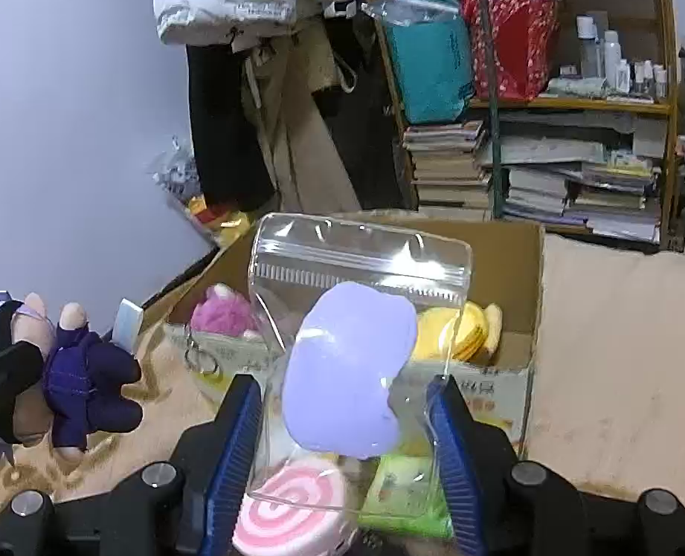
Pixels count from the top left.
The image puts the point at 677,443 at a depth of 25 centimeters.
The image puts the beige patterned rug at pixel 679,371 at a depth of 29 centimeters.
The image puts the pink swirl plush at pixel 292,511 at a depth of 24 centimeters.
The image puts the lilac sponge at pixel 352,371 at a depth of 10 centimeters.
